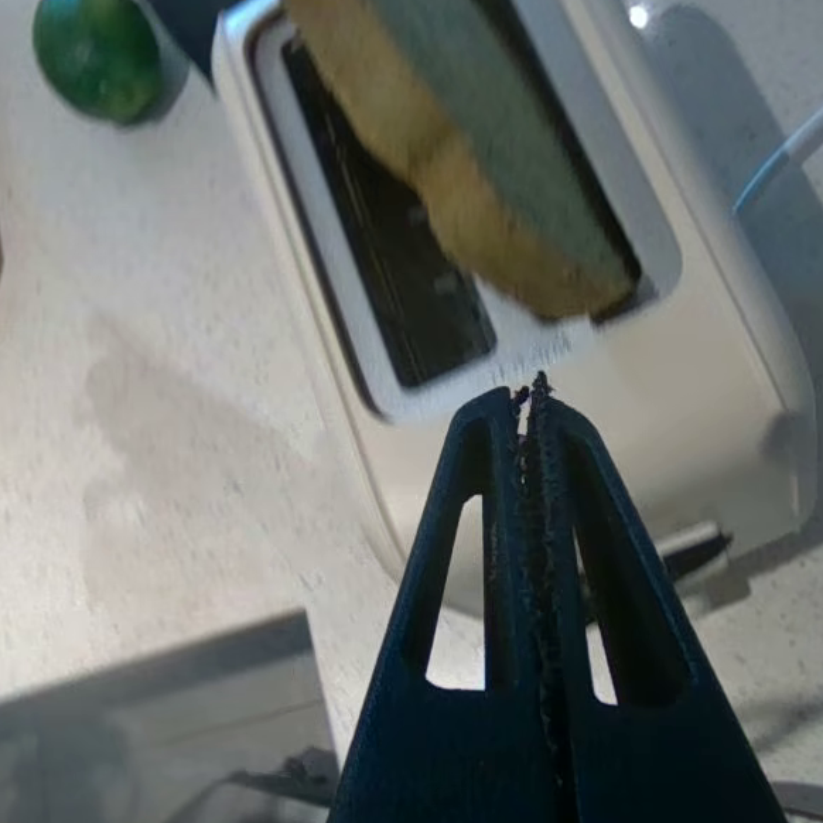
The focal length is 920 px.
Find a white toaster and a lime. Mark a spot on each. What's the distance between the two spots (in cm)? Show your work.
White toaster: at (723, 382), depth ≈ 22.8 cm
Lime: at (96, 47), depth ≈ 48.3 cm
Difference across the image ≈ 32.0 cm
Depth difference = 48.3 − 22.8 = 25.5 cm
Straight-line distance = √(difference across the image² + depth difference²) = √(32.0² + 25.5²) = 40.9 cm
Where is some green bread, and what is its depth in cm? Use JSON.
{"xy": [484, 139], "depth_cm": 22.6}
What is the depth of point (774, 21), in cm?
41.2
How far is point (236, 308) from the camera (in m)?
0.482
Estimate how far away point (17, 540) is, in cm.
50.1
